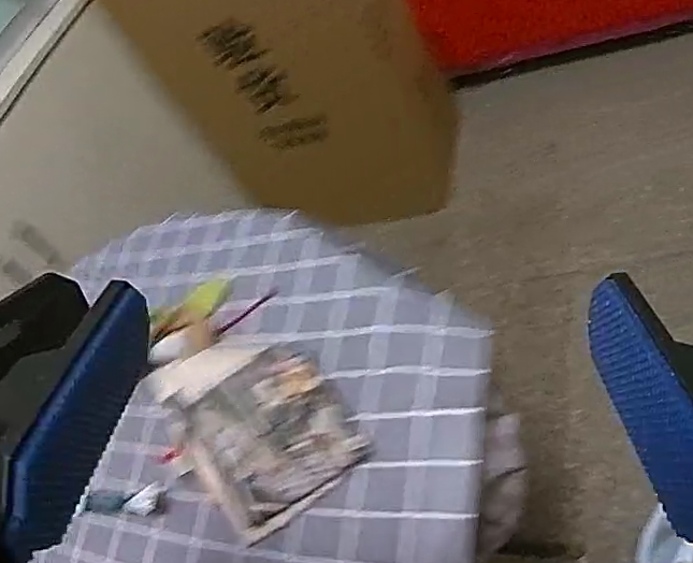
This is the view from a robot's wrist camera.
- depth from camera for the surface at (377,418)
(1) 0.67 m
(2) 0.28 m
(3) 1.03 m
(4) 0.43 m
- (4)
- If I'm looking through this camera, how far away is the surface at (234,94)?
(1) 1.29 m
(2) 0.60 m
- (1)
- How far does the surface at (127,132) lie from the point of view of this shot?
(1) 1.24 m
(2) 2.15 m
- (1)
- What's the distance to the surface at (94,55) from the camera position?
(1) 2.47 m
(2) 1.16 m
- (2)
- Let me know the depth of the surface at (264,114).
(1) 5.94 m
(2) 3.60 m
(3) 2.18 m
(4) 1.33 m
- (4)
